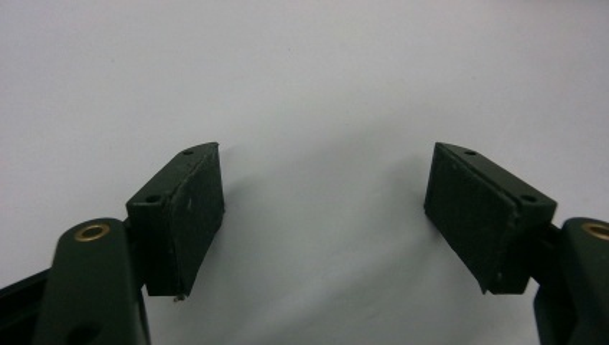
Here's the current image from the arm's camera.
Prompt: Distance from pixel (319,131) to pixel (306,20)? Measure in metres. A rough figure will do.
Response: 0.07m

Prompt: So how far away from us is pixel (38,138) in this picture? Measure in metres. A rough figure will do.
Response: 0.14m

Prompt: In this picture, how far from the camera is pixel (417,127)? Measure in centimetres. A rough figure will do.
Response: 15cm

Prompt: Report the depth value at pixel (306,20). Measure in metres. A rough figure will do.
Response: 0.17m

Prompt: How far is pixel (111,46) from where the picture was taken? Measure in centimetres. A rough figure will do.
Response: 16cm

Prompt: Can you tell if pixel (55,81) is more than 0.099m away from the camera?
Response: yes

